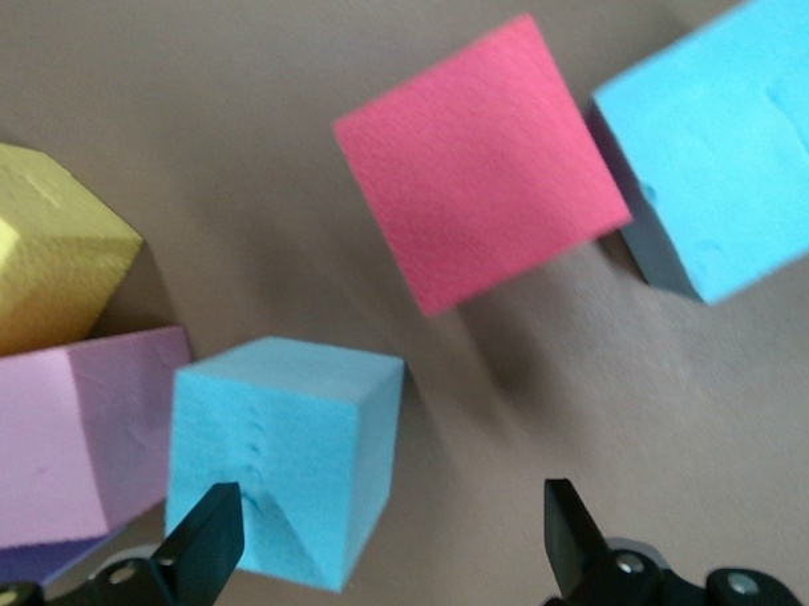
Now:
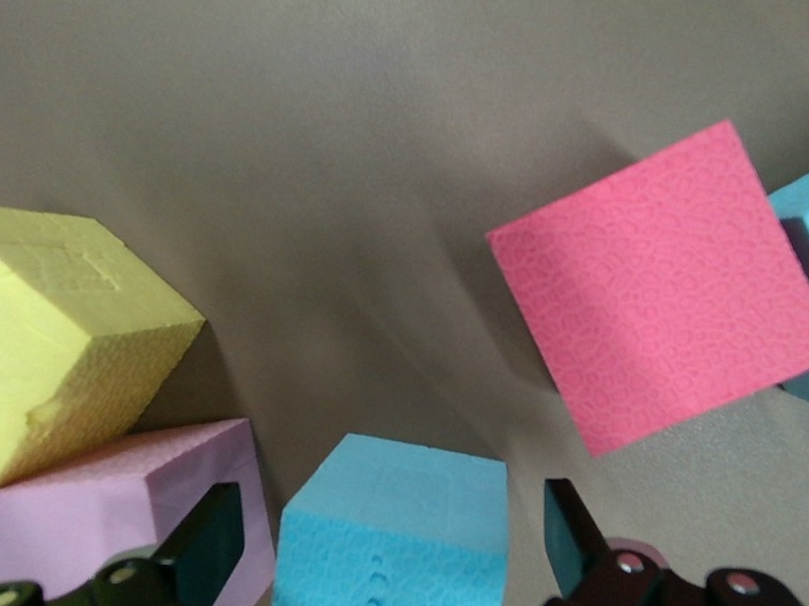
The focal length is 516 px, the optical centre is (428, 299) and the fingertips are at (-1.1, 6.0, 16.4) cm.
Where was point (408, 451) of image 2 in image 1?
[316, 348]
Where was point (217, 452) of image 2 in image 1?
[147, 348]
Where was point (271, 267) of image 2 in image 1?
[199, 191]
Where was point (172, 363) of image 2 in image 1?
[114, 278]
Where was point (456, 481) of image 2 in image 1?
[347, 366]
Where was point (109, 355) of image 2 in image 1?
[42, 255]
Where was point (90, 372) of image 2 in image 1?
[25, 269]
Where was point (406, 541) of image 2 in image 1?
[277, 395]
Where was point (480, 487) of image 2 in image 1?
[368, 370]
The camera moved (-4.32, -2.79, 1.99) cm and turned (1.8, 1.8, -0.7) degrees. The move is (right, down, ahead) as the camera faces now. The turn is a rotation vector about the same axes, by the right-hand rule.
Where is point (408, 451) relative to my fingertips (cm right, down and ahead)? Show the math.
In image 1: (316, 348)
Lens distortion: small
With the camera's turn undone = (316, 348) rotated by (-1.8, -1.8, 0.7) degrees = (298, 363)
Disparity in x = 298 - 408 = -110 px
Pixels from centre = 298 - 428 = -130 px
Depth = (focal length * move right - pixels from centre * move ahead) / disparity = (516 * (-4.32) - (-130) * 1.99) / (-110) = (-2229.12 - (-258.7)) / (-110) = -1970.42 / (-110) = 17.9 cm
Right of the camera = (x - centre x) * depth / focal length = (408 - 428) * 17.9 / 516 = -0.7 cm
Down from the camera = (y - centre y) * depth / focal length = (451 - 299) * 17.9 / 516 = 5.3 cm
Offset = (right, down, depth) - fingertips = (-0.7, 5.3, 17.9) - (-1.1, 6.0, 16.4) = (0.4, -0.7, 1.5) cm
Would closing now pinch that exact spot? no
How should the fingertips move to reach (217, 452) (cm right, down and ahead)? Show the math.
In image 1: (147, 348)
Lens distortion: small
With the camera's turn undone = (147, 348) rotated by (-1.8, -1.8, 0.7) degrees = (124, 362)
Disparity in x = 124 - 217 = -93 px
Pixels from centre = 124 - 428 = -304 px
Depth = (focal length * move right - pixels from centre * move ahead) / disparity = (516 * (-4.32) - (-304) * 1.99) / (-93) = (-2229.12 - (-604.96)) / (-93) = -1624.16 / (-93) = 17.5 cm
Right of the camera = (x - centre x) * depth / focal length = (217 - 428) * 17.5 / 516 = -7.2 cm
Down from the camera = (y - centre y) * depth / focal length = (452 - 299) * 17.5 / 516 = 5.2 cm
Offset = (right, down, depth) - fingertips = (-7.2, 5.2, 17.5) - (-1.1, 6.0, 16.4) = (-6.1, -0.8, 1.1) cm
Would closing now pinch that exact spot? no
